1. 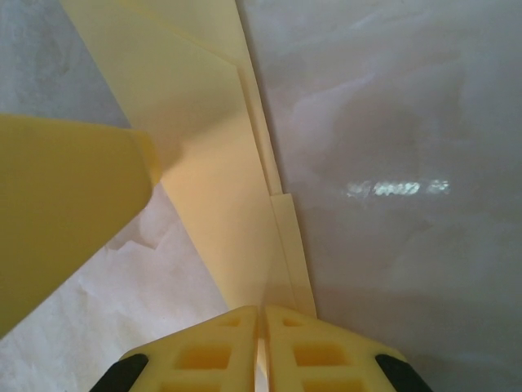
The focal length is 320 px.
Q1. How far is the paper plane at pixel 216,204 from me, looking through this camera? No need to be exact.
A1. Around 0.10 metres

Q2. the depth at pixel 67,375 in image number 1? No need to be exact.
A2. Around 0.18 metres

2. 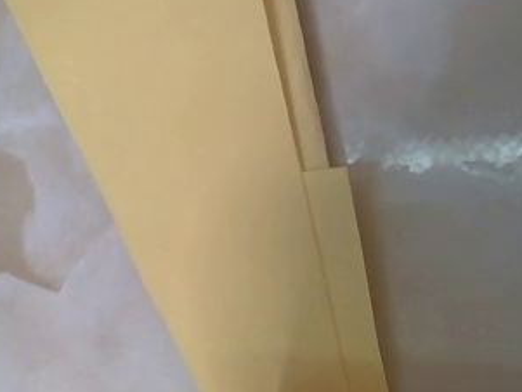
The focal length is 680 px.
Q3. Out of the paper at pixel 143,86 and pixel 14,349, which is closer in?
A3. The paper at pixel 143,86

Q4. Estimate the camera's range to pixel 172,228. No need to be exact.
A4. Around 0.10 metres

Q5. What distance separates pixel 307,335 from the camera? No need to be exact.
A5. Around 0.09 metres

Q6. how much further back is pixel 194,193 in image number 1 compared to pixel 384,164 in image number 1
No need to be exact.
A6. Around 0.03 metres

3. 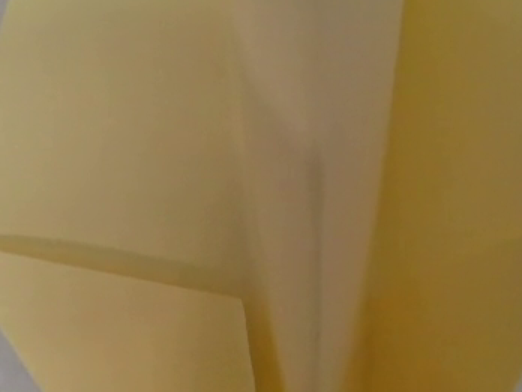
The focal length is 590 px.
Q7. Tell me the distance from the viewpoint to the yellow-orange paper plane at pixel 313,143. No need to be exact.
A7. Around 0.10 metres

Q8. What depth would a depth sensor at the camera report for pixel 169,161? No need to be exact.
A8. Around 0.11 metres

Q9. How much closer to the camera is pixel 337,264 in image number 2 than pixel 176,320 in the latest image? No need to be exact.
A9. 0.02 metres

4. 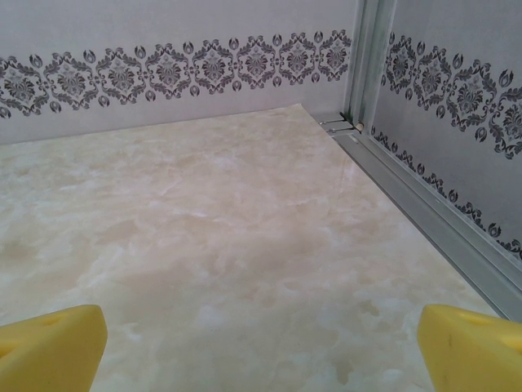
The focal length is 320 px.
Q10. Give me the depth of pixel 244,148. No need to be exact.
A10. Around 0.38 metres

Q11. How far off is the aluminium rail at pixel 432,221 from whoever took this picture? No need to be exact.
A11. Around 0.30 metres

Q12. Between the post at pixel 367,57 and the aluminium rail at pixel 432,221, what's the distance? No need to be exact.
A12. Around 0.24 metres

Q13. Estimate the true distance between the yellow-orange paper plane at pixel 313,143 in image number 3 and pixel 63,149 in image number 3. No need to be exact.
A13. Around 0.04 metres

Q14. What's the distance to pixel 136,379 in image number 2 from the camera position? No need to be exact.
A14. Around 0.11 metres

